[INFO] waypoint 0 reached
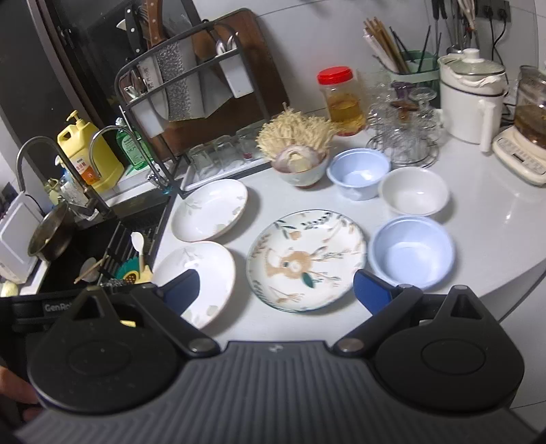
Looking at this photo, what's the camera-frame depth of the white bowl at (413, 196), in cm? ~41.3 cm
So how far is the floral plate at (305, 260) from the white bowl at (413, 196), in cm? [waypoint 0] ~23.0 cm
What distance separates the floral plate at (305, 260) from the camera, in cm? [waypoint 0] ~38.5 cm
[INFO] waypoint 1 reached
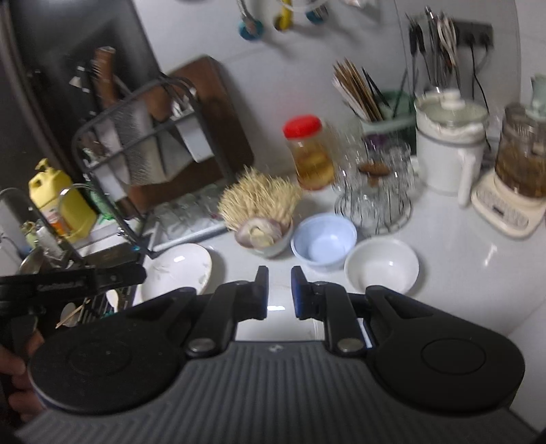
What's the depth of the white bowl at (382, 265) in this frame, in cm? ~41.1 cm
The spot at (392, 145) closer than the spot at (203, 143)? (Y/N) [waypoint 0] Y
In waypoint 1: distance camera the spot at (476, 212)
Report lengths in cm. ~41.5 cm
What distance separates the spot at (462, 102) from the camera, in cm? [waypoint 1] ~38.4 cm
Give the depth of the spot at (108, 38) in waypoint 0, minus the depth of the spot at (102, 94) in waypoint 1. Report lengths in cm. 21.8 cm
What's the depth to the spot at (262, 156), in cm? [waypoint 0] ~64.0 cm
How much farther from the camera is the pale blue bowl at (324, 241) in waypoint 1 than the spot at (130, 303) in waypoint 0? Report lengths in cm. 42.3 cm
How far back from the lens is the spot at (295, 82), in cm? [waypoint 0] ~61.8 cm
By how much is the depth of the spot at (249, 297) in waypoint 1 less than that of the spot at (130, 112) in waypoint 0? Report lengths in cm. 37.9 cm
